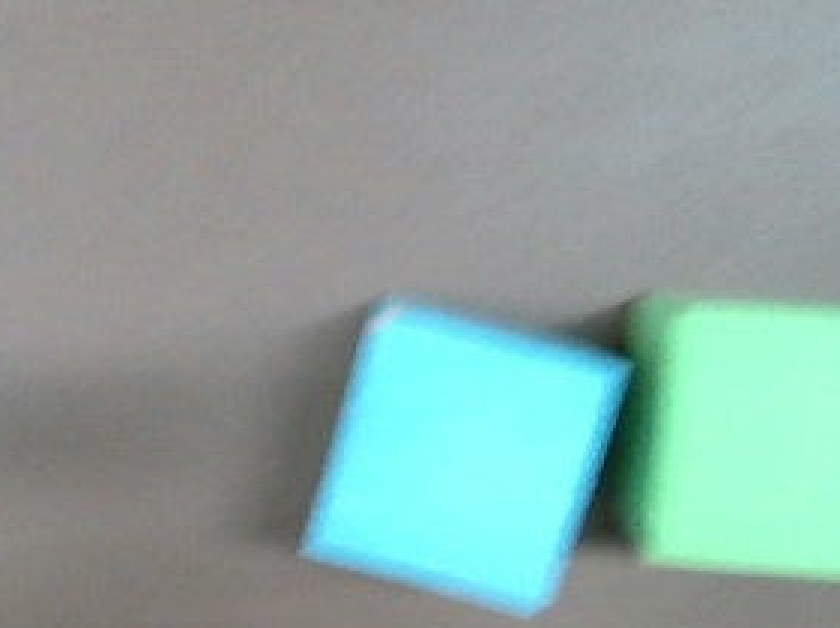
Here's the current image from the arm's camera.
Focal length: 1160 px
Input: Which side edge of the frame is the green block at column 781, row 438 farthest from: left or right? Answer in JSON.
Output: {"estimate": "left"}
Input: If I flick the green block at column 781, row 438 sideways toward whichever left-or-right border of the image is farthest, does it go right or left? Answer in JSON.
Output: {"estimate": "left"}
